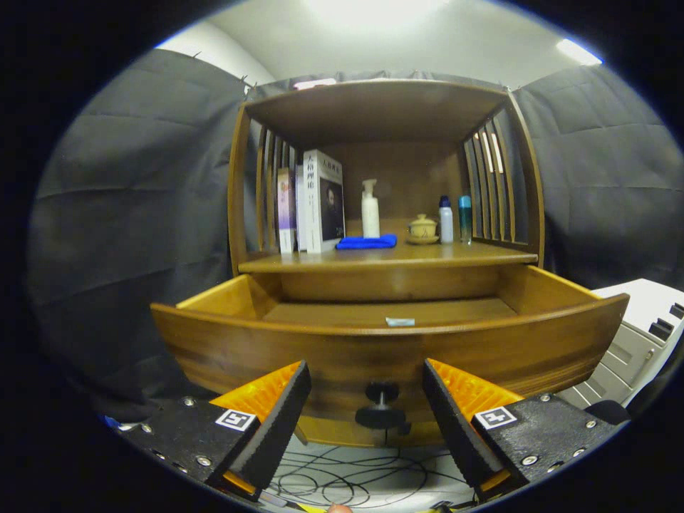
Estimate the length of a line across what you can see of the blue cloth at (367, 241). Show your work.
True span ≈ 14.0 cm
Opposite edges: (337, 244), (396, 240)
Span in pixels = √((396 - 337)² + (244 - 240)²) = 59 px
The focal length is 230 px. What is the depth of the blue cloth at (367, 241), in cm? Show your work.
Depth = focal length · true span / span in pixels = 230 · 14.0 / 59 = 54.6 cm
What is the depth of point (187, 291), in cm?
73.4
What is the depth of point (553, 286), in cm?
25.3
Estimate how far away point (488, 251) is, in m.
0.404
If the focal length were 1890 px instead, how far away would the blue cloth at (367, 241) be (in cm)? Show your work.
Depth = focal length · true span / span in pixels = 1890 · 14.0 / 59 = 448.5 cm
